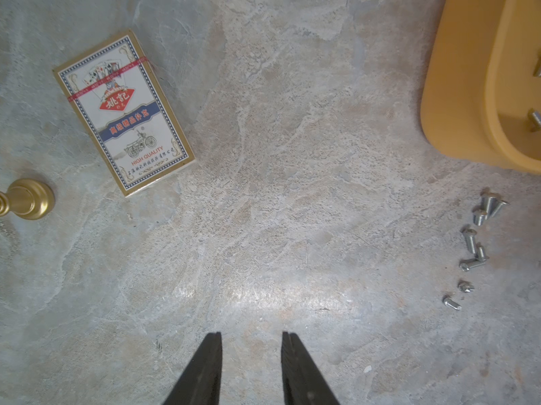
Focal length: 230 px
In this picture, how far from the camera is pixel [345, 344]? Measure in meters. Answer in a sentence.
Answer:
In camera coordinates, pixel [345, 344] has a depth of 0.222 meters.
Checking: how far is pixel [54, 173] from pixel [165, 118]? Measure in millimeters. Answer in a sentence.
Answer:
Going straight from pixel [54, 173] to pixel [165, 118] covers 97 millimeters.
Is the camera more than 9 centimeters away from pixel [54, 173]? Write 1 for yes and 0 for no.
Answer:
1
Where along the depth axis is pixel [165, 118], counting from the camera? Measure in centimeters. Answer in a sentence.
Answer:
The depth of pixel [165, 118] is 15.3 centimeters.
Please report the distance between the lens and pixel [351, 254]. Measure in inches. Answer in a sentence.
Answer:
The z-distance from the camera to pixel [351, 254] is 8.2 inches.
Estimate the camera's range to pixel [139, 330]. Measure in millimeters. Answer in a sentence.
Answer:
From the viewpoint of this photo, pixel [139, 330] is 188 millimeters away.
